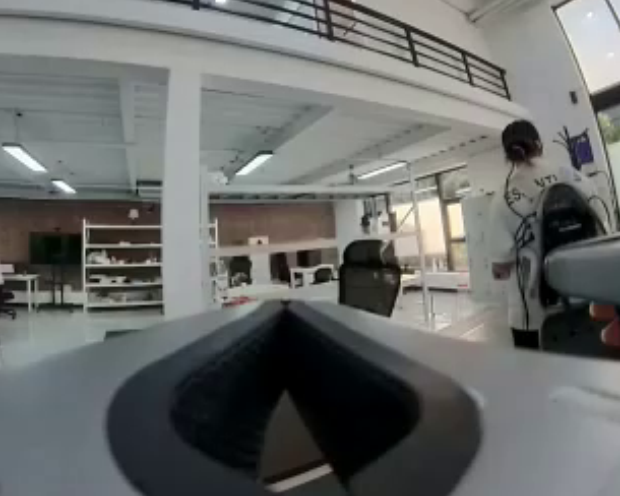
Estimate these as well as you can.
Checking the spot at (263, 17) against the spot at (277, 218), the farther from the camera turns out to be the spot at (277, 218).
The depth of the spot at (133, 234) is five hundred forty-two centimetres.
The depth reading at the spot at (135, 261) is five hundred forty-seven centimetres.
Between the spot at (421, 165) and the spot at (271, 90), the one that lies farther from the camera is the spot at (421, 165).
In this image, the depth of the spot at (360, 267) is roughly one hundred ninety-two centimetres.
